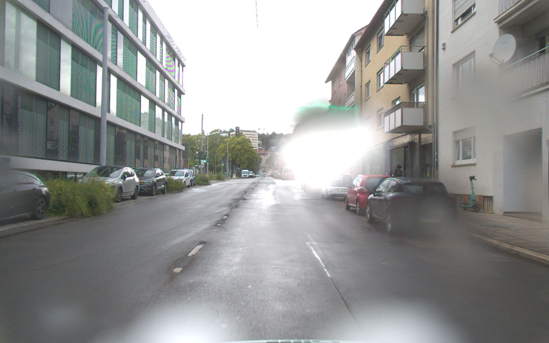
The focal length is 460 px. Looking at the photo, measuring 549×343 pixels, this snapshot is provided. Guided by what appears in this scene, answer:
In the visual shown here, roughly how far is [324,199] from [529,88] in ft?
44.9

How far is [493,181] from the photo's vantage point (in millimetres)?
16239

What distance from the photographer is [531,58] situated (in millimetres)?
16035

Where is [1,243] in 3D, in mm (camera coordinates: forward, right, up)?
(9750, -5872, -1499)

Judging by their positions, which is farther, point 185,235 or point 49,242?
point 185,235

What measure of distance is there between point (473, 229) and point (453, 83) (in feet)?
31.1

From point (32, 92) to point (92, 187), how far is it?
9.19 metres

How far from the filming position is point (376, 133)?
1332 inches

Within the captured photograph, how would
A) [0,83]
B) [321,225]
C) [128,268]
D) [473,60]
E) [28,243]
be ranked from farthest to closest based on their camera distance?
[0,83]
[473,60]
[321,225]
[28,243]
[128,268]

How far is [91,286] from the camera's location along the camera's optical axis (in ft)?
20.2

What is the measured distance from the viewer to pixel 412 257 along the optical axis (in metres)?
8.62

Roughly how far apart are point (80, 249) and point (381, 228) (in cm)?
805

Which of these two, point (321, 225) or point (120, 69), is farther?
point (120, 69)

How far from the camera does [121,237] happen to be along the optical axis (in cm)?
1044

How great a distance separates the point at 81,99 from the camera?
28.6 metres

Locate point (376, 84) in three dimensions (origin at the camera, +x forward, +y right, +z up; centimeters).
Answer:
(3378, 715, 588)

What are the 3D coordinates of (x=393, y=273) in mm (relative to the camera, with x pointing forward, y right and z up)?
(7049, 1748, -1533)

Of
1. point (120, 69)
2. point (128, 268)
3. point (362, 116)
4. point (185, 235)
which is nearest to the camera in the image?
point (128, 268)

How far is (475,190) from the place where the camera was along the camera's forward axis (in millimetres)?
16922

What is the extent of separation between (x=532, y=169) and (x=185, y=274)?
42.9 ft

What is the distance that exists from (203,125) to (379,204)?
64271 mm

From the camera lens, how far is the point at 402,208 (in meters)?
11.7

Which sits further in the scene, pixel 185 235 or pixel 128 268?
pixel 185 235
